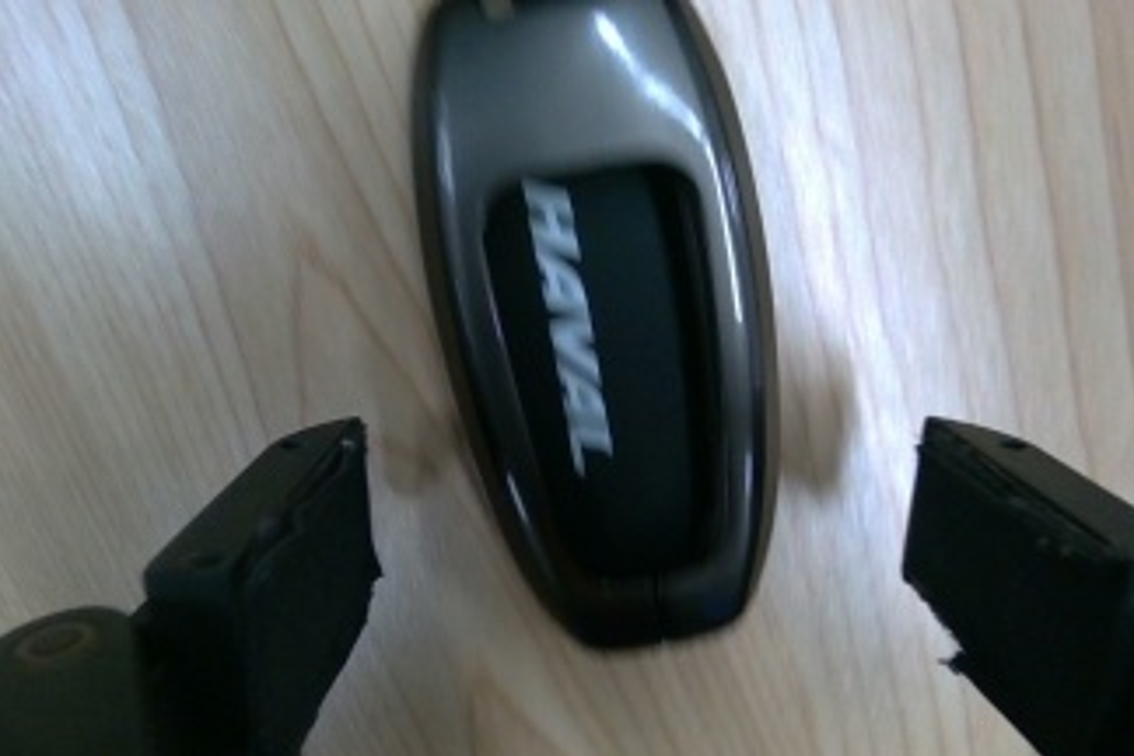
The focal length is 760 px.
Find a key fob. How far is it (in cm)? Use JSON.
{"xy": [593, 236], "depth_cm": 9.8}
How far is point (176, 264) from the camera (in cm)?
10.6
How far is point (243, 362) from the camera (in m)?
0.110
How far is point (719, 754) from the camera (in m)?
0.130
